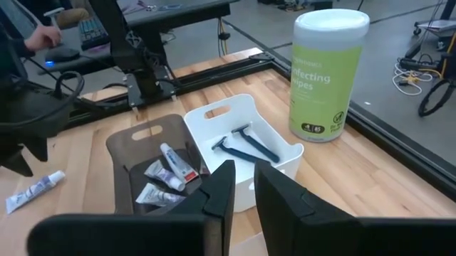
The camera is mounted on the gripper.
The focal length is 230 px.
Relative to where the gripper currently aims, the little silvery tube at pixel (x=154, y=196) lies 4.9 in to the left and 6.8 in down.
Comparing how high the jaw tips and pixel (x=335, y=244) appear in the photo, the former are higher.
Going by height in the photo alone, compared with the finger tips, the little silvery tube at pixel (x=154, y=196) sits lower.
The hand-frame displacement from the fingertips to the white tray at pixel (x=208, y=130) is 1.8 in to the left, 4.3 in down and 13.4 in forward.
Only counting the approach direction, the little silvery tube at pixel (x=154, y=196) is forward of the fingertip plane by 8.2 in.
